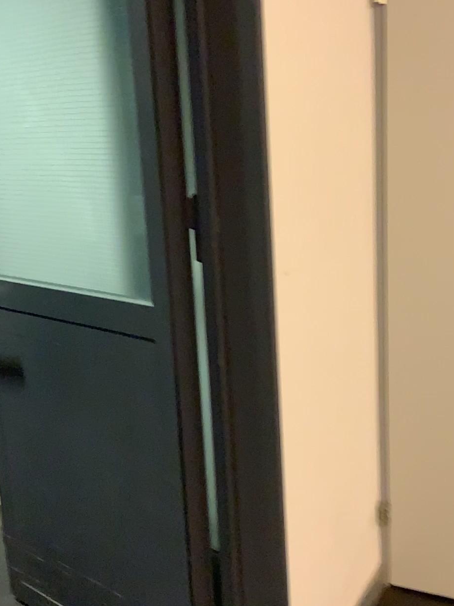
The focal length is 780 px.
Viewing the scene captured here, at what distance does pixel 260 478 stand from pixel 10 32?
123 centimetres

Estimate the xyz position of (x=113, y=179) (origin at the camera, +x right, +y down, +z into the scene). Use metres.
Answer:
(-0.26, -0.28, 1.77)

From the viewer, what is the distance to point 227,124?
1.59 metres

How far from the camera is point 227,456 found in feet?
5.83

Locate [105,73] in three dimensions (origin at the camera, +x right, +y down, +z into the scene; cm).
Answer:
(-26, -50, 172)

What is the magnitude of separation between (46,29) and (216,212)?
631 millimetres

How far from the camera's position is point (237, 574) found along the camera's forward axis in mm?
1828

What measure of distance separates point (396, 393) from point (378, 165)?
2.18 feet

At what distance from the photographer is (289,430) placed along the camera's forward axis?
1.87 meters

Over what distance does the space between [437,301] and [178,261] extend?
2.74ft

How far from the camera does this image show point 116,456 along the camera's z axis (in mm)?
1977

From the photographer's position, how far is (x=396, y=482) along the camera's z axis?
2.35m

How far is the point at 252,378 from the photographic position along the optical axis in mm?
1701

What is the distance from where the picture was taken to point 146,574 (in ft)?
6.54

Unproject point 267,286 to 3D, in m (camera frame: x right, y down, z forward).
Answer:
(0.09, -0.03, 1.66)

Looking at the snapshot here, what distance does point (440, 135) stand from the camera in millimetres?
2067

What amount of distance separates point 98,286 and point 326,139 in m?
0.66
